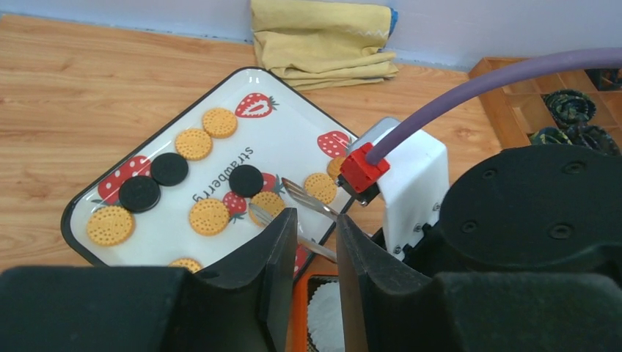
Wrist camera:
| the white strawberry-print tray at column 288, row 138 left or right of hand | left |
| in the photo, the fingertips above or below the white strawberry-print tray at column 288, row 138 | below |
